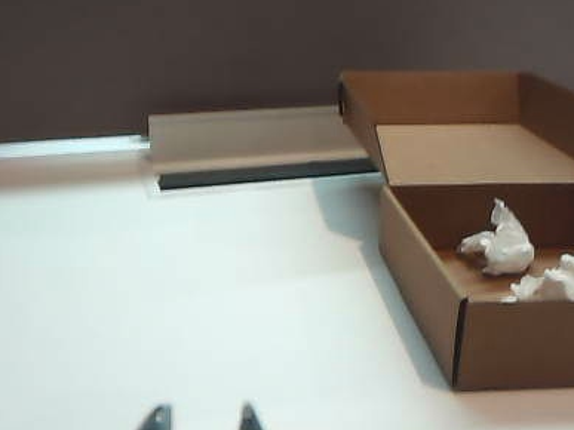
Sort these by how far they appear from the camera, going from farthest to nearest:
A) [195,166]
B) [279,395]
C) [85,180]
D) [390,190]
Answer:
[195,166] → [85,180] → [390,190] → [279,395]

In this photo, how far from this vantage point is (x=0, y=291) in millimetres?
508

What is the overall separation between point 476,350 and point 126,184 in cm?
42.5

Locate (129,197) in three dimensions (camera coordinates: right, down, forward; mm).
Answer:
(-159, -17, 677)

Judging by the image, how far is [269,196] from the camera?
686 millimetres

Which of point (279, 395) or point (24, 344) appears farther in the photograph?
point (24, 344)

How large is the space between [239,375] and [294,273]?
0.135 metres

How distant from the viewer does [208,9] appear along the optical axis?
741 millimetres

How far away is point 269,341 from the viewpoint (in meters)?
0.459

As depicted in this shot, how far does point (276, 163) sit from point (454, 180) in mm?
253

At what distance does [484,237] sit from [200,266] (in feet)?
0.755

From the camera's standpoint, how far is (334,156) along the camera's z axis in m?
0.809

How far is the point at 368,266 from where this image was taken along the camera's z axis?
1.832 ft

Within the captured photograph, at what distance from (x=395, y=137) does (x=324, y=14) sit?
0.636 feet

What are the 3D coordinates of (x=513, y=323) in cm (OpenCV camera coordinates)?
(13.2, 6.3, 40.2)

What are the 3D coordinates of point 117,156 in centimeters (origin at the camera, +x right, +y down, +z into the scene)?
(-20.0, -6.9, 78.9)

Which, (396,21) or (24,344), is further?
(396,21)

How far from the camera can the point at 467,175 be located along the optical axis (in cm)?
59.1

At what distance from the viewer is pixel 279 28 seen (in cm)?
77.3

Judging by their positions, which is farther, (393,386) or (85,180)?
(85,180)

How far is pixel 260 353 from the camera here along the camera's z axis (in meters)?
0.447

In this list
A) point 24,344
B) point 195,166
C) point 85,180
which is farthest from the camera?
point 195,166

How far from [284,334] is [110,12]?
43.4cm
